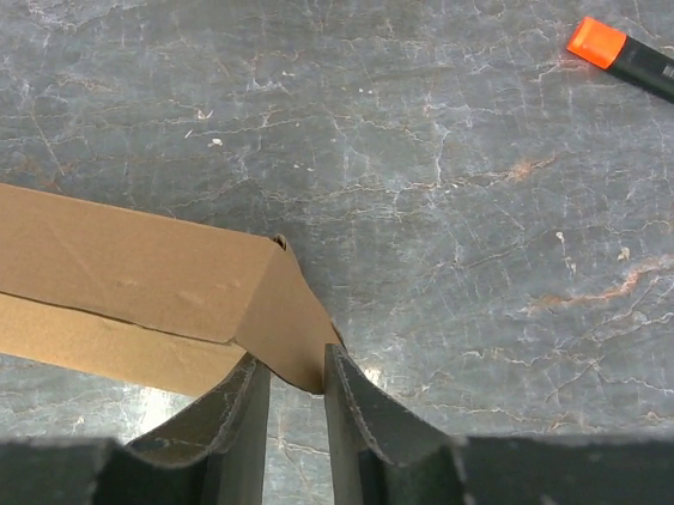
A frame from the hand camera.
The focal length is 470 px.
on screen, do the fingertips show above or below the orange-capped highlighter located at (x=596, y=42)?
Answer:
The fingertips appear below the orange-capped highlighter located at (x=596, y=42) in the photo.
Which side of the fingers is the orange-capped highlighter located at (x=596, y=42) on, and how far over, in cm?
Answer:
The lateral shift required before the jaws line up with the orange-capped highlighter located at (x=596, y=42) is 21.8 cm right.
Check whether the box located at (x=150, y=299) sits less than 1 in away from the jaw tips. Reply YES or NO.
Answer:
NO.
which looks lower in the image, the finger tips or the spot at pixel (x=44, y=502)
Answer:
The spot at pixel (x=44, y=502) is lower in the image.
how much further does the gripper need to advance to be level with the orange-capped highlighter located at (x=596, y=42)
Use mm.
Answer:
Measured along the approach axis, the fingertips are short of the orange-capped highlighter located at (x=596, y=42) by 273 mm.
